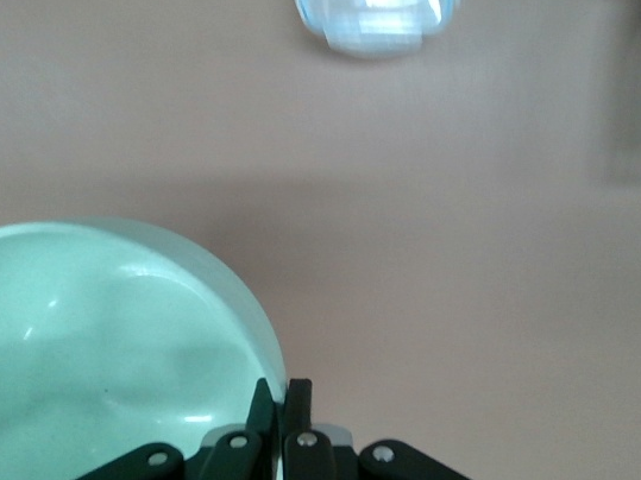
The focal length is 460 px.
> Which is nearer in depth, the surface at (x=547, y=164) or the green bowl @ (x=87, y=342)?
The green bowl @ (x=87, y=342).
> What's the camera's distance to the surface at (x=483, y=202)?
0.486 meters.
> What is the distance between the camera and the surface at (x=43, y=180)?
0.519 meters.
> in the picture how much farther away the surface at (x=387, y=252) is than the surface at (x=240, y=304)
0.361 meters.
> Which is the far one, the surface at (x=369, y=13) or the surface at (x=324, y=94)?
The surface at (x=324, y=94).
